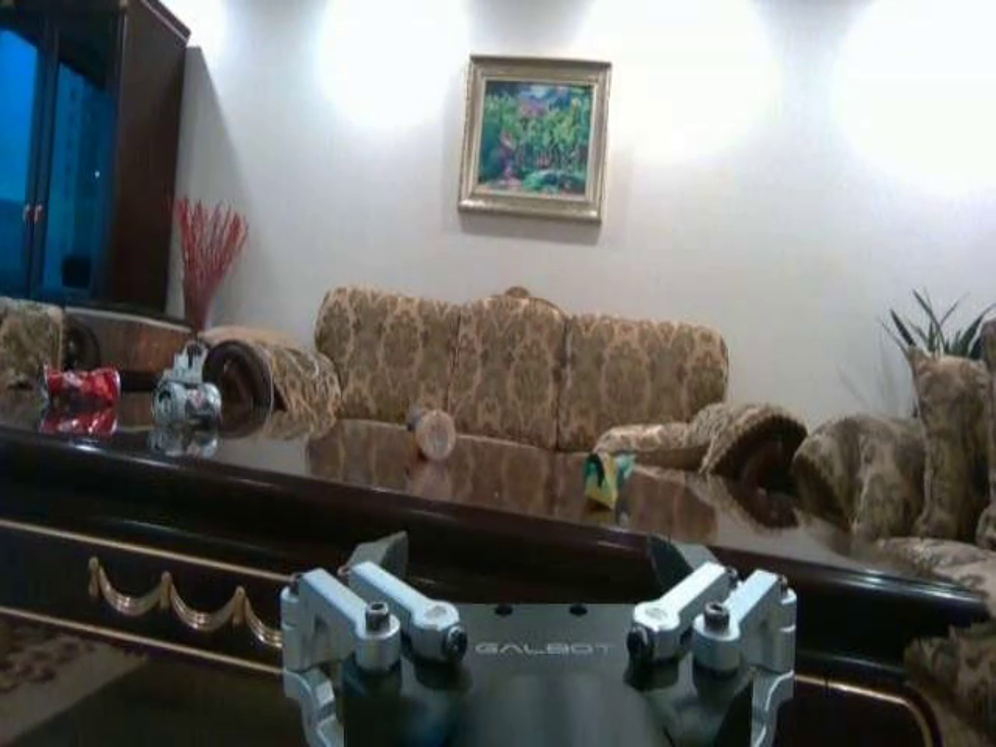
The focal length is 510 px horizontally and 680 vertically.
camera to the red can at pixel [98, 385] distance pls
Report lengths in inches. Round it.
Roughly 40 inches from the viewpoint.
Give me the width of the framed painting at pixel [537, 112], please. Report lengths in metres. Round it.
Somewhere near 0.77 metres.
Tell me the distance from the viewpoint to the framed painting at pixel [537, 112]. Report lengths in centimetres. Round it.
About 269 centimetres.
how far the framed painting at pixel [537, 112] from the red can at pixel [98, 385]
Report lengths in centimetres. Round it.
Just about 224 centimetres.
